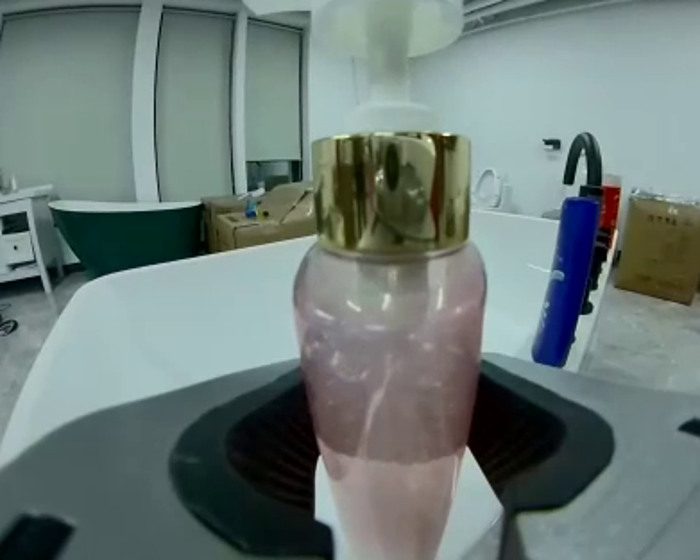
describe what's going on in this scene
a gripper is up close to a pump bottle of pinkish liquid with a shiny gold collar, in front of a white bathtub. a blue bottle and a black tap are by the tub's edge on the right. behind it there's a dark green tub, some cardboard boxes and tall windows with blinds.

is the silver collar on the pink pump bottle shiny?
it's shiny, but it's gold, not silver

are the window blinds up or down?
mostly pulled down

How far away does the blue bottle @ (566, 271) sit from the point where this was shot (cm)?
~22 cm

